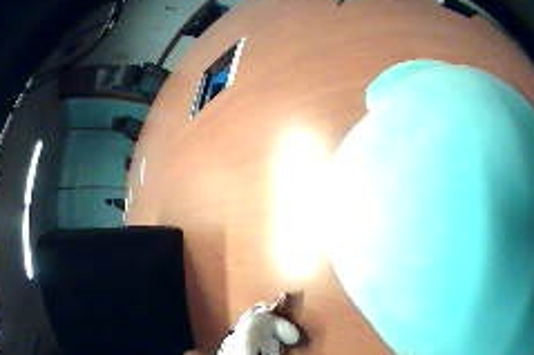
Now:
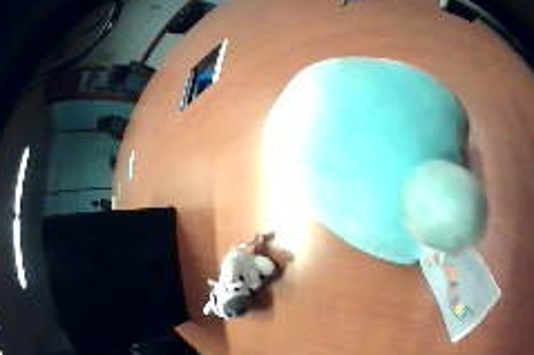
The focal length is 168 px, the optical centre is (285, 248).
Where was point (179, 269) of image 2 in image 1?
[186, 294]
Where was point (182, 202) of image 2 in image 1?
[192, 223]
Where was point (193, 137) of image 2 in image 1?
[205, 149]
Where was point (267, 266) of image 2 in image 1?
[289, 334]
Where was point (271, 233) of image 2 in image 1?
[296, 292]
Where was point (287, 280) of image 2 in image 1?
[312, 347]
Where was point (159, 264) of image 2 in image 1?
[164, 290]
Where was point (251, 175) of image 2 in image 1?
[274, 210]
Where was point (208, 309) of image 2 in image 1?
out of view
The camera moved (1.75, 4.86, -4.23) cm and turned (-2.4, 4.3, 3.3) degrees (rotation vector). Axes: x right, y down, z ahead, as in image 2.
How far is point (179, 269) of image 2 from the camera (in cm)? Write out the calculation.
Same point in image 1: (186, 294)
Lens distortion: too large to triangulate
Estimated depth ≈ 34.0 cm
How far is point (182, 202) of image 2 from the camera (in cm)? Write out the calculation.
Same point in image 1: (192, 223)
Lens distortion: too large to triangulate
Estimated depth ≈ 30.1 cm
